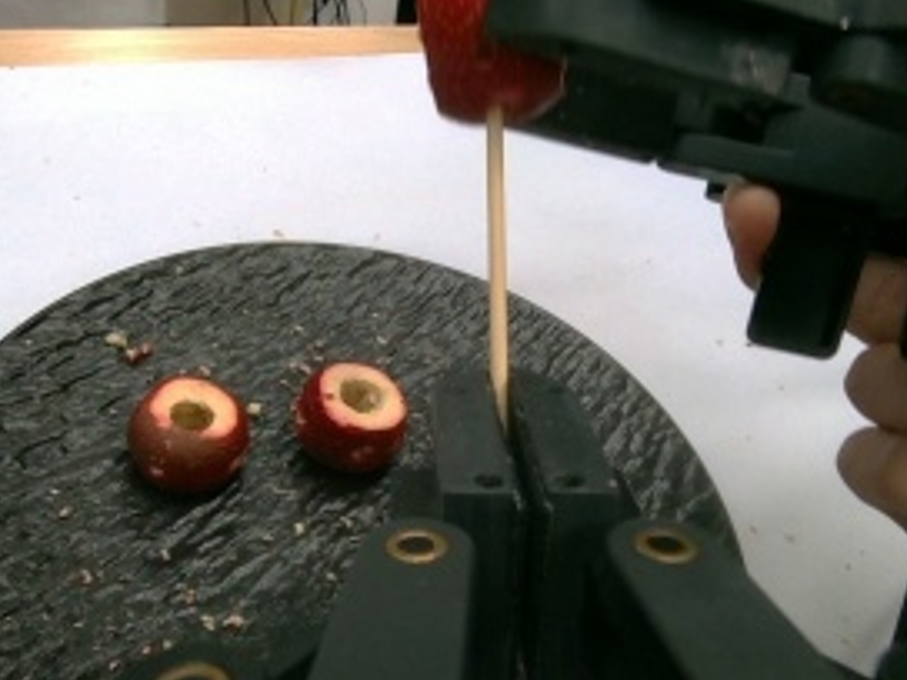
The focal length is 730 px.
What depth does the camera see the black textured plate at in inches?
approximately 6.3 inches

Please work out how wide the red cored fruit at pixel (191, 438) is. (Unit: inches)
approximately 1.1 inches

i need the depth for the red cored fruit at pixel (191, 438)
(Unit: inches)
approximately 7.0 inches

